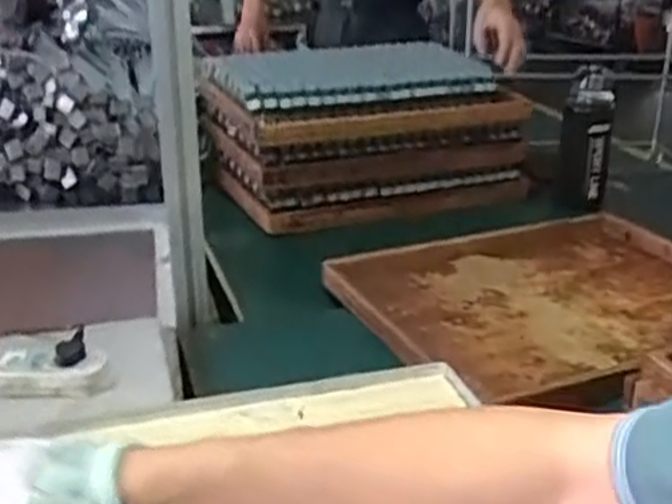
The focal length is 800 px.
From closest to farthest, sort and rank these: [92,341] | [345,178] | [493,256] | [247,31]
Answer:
1. [92,341]
2. [493,256]
3. [345,178]
4. [247,31]

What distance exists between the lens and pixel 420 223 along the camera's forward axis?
1340mm

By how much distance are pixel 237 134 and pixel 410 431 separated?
36.31 inches

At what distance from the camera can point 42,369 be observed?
805 millimetres

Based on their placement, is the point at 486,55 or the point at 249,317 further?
the point at 486,55

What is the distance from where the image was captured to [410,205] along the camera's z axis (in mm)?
1333

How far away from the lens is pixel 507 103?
1.287 m

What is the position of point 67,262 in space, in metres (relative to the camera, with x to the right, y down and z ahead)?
(-0.427, 0.017, 1.299)

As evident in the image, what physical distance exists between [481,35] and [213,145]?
1.637 feet

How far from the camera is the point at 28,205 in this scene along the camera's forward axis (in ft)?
4.537

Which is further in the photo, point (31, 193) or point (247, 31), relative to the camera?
point (247, 31)

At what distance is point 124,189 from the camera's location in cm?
136.5

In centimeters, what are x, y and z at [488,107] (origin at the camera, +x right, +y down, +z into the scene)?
(24.8, -23.5, 128.5)

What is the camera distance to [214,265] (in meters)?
1.063

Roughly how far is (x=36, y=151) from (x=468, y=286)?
768 mm

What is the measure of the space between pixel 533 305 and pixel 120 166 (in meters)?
0.745

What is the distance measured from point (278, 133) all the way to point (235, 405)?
51.3 cm

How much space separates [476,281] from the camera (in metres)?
1.052

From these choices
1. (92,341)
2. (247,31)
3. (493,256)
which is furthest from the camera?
(247,31)

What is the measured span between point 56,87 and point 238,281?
0.554 meters

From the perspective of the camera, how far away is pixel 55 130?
1.357 metres

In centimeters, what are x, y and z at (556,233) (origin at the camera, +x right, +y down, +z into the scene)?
(32.3, -2.7, 115.3)

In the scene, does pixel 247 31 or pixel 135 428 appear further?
pixel 247 31
